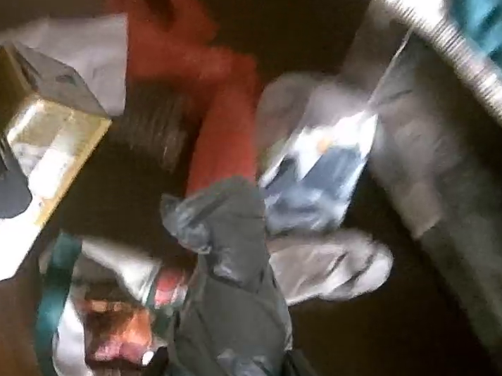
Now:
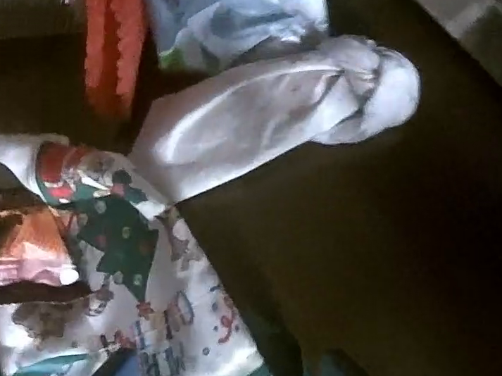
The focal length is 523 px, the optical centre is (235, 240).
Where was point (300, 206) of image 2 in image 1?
[304, 335]
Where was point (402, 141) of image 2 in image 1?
[371, 303]
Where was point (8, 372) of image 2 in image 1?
out of view
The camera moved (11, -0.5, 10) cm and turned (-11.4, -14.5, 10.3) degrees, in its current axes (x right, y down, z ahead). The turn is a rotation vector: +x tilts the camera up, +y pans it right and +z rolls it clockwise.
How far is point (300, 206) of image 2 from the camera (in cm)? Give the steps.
In image 1: (304, 335)
Lens distortion: small
Without the rotation = (304, 335) rotated by (11.4, 14.5, -10.3) degrees = (452, 206)
Parallax in x = 452 - 300 = 152 px
Pixels from centre = 452 - 235 = 217 px
Depth = (focal length × move right - pixels from centre × move ahead) / parallax = (523 × 11 - 217 × 10) / 152 = (5753 - 2170) / 152 = 3583 / 152 = 23.6 cm
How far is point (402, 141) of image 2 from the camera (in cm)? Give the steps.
In image 1: (371, 303)
Lens distortion: too large to triangulate
Depth by eye ≈ 23.0 cm
